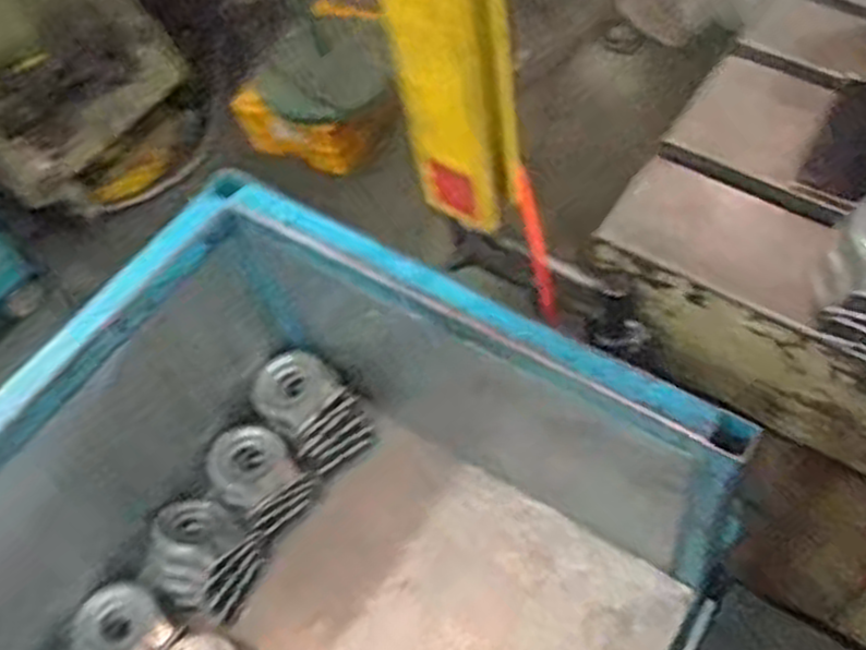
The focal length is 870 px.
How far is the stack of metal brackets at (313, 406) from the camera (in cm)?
116.5
